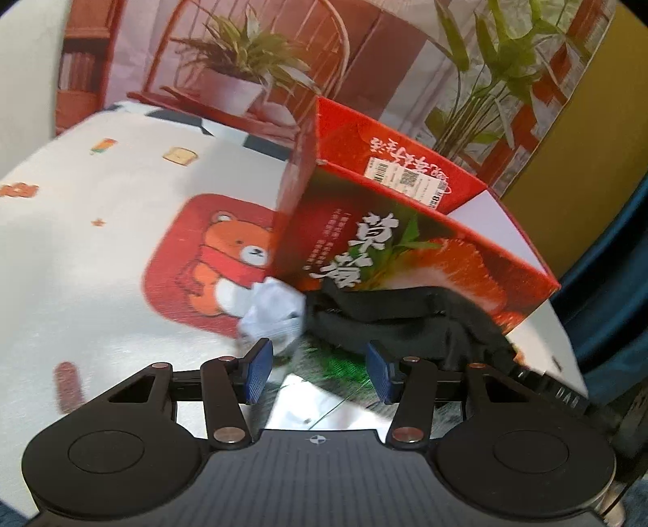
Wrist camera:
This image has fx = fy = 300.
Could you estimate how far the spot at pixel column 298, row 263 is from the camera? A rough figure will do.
Roughly 24cm from the viewpoint.

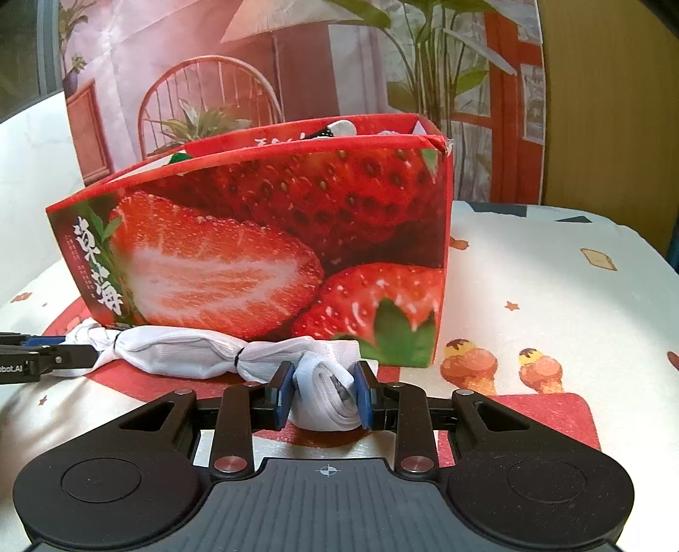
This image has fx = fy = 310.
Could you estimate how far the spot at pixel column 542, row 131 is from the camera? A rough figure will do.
Roughly 42cm from the viewpoint.

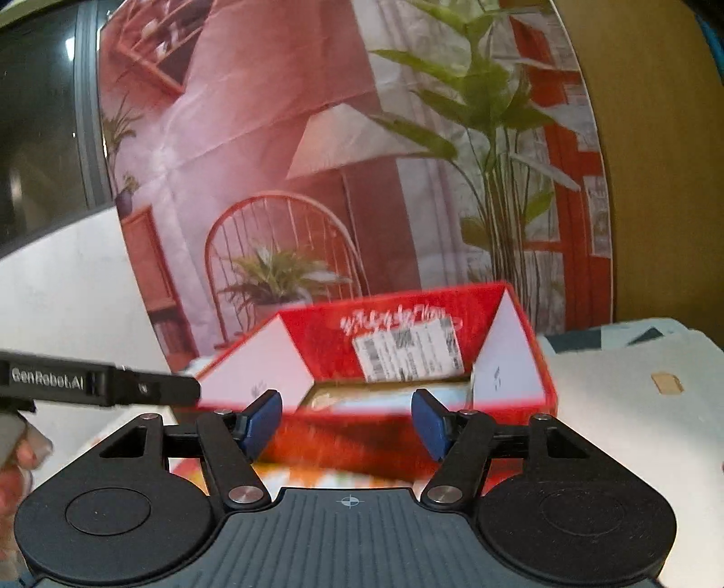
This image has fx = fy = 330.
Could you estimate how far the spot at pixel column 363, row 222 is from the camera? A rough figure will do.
Roughly 65cm from the viewpoint.

